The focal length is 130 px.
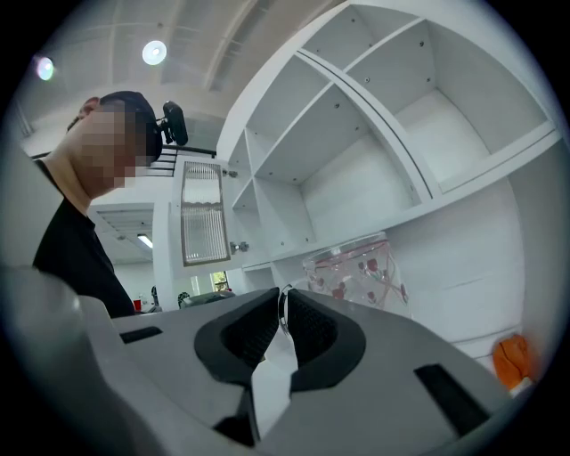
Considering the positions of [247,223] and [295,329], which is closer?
[295,329]

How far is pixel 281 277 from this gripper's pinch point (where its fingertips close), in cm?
32.7

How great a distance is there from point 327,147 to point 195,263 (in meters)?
0.688

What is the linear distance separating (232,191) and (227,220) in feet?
0.584

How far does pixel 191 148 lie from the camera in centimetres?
207.7

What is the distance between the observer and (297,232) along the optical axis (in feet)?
1.723

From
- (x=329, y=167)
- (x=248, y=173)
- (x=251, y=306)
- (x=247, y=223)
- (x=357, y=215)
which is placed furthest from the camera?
(x=248, y=173)

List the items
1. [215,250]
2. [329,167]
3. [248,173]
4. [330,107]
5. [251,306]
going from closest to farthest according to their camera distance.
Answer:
1. [251,306]
2. [330,107]
3. [329,167]
4. [215,250]
5. [248,173]

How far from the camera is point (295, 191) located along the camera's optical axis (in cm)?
59.8

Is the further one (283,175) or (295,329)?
(283,175)

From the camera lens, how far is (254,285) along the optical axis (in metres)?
0.610

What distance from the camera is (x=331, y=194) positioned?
50.6cm

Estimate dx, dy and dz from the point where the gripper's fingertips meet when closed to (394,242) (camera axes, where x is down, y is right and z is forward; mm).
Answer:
(-1, 340, 239)

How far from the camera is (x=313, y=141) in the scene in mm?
382

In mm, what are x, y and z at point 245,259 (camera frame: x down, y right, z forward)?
(168, -200, 639)

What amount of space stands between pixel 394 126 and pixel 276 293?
10.79 inches

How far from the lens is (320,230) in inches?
22.04

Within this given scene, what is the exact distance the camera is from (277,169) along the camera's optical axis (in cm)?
48.3

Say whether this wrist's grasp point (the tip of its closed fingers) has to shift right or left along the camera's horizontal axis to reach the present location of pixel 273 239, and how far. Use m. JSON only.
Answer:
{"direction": "left", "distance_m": 0.033}

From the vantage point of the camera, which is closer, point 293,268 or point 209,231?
point 293,268

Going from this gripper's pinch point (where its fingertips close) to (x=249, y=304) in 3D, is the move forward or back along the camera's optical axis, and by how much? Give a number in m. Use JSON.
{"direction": "back", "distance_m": 0.029}

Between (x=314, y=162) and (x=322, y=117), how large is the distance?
199mm

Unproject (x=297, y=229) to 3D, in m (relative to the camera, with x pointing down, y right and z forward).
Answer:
(0.014, 0.044, 0.528)

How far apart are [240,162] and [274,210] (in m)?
0.515

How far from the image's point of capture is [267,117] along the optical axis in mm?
532

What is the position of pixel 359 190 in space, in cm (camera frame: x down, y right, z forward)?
(-12.2, 25.1, 42.0)

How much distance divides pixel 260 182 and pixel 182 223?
40.1cm
